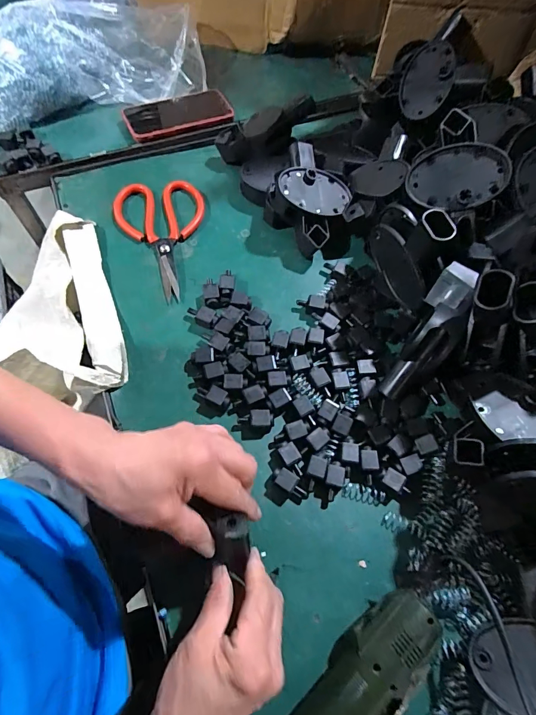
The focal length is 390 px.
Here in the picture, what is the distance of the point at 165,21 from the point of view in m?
0.579

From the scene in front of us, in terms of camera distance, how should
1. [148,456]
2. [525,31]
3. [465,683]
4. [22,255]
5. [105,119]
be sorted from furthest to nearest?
[22,255] > [105,119] > [525,31] > [465,683] > [148,456]

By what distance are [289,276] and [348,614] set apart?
36.0 centimetres

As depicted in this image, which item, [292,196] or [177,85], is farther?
[177,85]

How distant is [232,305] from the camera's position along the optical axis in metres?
0.447

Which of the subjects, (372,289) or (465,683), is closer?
(465,683)

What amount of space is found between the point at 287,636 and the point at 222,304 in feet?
1.083

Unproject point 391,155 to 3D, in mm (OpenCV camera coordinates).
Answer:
(149, -243, 465)

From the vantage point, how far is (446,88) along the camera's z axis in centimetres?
45.3

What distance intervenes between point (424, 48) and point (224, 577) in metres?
0.612

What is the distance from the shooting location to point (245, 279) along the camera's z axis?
0.484 metres

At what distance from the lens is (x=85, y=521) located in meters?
0.412

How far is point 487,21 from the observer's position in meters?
0.486

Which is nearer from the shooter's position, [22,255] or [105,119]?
[105,119]

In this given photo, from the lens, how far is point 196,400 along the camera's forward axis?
1.364ft

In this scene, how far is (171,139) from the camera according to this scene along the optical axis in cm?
56.4

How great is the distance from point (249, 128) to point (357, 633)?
0.608 meters

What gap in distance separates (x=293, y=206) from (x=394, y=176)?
0.122m

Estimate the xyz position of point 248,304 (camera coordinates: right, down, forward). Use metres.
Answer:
(-0.022, -0.061, 0.446)

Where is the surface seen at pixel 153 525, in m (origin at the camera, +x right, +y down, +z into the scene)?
(-0.077, 0.112, 0.259)

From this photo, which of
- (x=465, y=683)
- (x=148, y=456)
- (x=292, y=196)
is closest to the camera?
(x=148, y=456)

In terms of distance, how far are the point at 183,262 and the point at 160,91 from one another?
316 millimetres

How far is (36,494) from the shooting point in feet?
1.338
